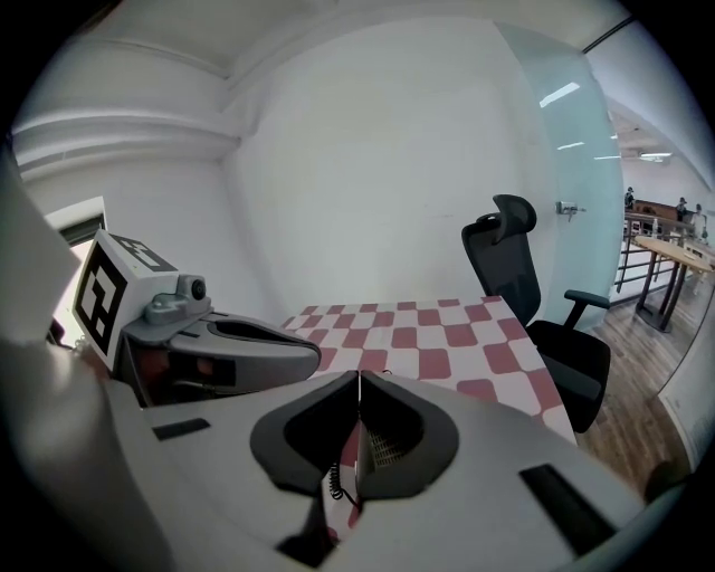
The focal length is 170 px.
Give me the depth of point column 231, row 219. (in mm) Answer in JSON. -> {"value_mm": 1275}
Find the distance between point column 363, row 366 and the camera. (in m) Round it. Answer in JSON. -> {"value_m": 0.36}
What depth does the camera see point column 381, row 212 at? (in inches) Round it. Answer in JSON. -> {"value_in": 39}
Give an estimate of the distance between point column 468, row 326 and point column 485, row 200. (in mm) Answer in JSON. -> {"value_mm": 848}
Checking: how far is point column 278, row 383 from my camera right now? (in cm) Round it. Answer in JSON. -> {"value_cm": 11}
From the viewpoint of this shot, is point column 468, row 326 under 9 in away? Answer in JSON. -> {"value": false}
